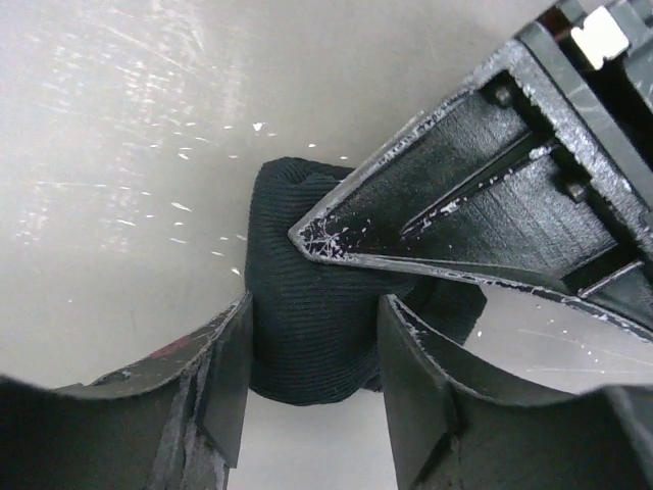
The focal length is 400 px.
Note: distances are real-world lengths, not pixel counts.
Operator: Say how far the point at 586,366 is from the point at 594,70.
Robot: 0.209 m
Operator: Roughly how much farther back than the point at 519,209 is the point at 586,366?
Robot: 0.130 m
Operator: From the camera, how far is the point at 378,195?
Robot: 0.116 m
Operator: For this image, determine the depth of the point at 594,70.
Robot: 0.087 m
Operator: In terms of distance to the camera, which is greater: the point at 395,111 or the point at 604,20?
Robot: the point at 395,111
